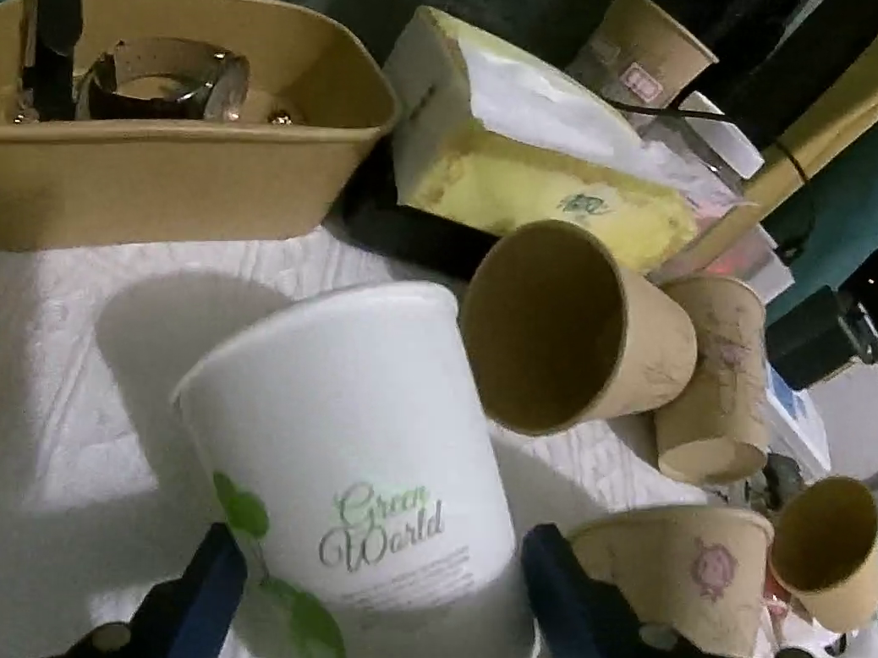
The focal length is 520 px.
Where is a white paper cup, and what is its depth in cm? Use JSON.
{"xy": [363, 488], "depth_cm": 8.9}
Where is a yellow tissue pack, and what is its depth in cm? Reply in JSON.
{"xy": [540, 159], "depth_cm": 15.7}
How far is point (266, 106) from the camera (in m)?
0.215
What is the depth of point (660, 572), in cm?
12.4
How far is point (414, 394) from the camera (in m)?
0.095
